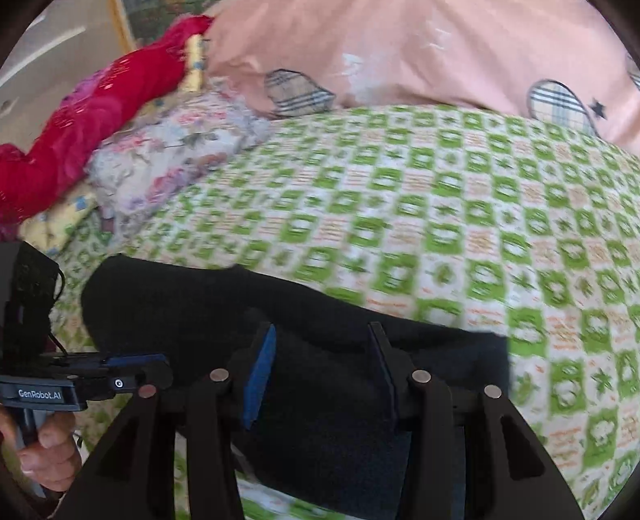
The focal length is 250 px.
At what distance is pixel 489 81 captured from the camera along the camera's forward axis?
0.270m

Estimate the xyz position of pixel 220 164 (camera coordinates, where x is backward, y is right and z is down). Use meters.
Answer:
(-0.461, -0.205, -0.197)

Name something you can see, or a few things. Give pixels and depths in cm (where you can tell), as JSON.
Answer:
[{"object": "pink quilt", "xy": [403, 48]}, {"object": "pants", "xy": [321, 403]}, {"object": "red cloth", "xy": [77, 117]}, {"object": "floral cloth", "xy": [167, 151], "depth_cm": 42.3}]

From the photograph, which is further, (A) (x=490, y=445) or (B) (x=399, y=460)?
(B) (x=399, y=460)

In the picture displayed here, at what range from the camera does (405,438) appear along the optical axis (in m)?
0.109

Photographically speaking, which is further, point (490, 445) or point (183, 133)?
point (183, 133)

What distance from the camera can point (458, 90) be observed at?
1.006 ft

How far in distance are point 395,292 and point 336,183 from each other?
7.13 inches

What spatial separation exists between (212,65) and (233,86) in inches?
3.47

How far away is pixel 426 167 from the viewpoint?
0.293 meters

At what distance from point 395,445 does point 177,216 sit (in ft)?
1.466

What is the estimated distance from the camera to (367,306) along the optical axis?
7.74 inches

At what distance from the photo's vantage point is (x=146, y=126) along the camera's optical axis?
406 mm

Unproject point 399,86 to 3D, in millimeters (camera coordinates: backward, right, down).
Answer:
(-351, 143, -311)

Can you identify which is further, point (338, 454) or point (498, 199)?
point (498, 199)

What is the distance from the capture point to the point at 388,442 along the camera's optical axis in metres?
0.109

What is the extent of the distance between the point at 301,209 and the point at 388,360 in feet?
0.806

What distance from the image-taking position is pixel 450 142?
298mm
